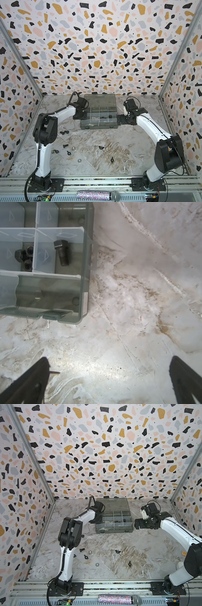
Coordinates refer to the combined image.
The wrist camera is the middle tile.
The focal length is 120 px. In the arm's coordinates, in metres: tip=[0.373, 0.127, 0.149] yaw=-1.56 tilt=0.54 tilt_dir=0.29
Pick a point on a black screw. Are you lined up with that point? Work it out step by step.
Black screw: pixel (61, 252)
Where the gripper would land: (120, 326)
Error right in the image ≈ -0.102 m
Error up in the image ≈ 0.122 m
Image right, in the arm's axes = (cos(yaw), sin(yaw)) = (cos(-1.56), sin(-1.56)) = (0.011, -1.000)
Image up, in the arm's axes = (-sin(yaw), cos(yaw)) = (1.000, 0.011)
Move = error right * image right + error up * image up = -0.102 * (0.011, -1.000) + 0.122 * (1.000, 0.011) = (0.121, 0.103) m
Target = tip + move = (0.373, 0.127) + (0.121, 0.103) = (0.494, 0.230) m
Length of the move = sqrt(0.121^2 + 0.103^2) = 0.159 m
Lined up (within 0.02 m)? 0.159 >= 0.02, so no
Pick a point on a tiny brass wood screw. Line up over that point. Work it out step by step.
Tiny brass wood screw: pixel (55, 373)
Where the gripper would land: (120, 326)
Error right in the image ≈ -0.126 m
Error up in the image ≈ -0.089 m
Image right, in the arm's axes = (cos(yaw), sin(yaw)) = (cos(-1.56), sin(-1.56)) = (0.011, -1.000)
Image up, in the arm's axes = (-sin(yaw), cos(yaw)) = (1.000, 0.011)
Move = error right * image right + error up * image up = -0.126 * (0.011, -1.000) + (-0.089) * (1.000, 0.011) = (-0.090, 0.125) m
Target = tip + move = (0.373, 0.127) + (-0.090, 0.125) = (0.283, 0.252) m
Length of the move = sqrt((-0.090)^2 + 0.125^2) = 0.154 m
Lined up before moving (within 0.02 m)? 0.154 >= 0.02, so no
